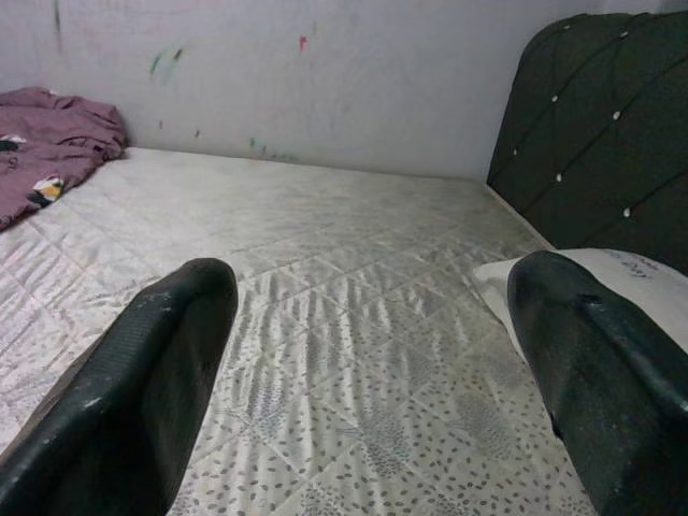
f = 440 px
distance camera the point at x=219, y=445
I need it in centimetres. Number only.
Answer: 49.7
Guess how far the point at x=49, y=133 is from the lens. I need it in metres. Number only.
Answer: 1.205
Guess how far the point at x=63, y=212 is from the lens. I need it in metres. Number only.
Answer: 0.953
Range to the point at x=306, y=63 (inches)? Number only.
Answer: 53.0
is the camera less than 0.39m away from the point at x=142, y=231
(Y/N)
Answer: N
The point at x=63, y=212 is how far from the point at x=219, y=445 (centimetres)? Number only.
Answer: 72.9
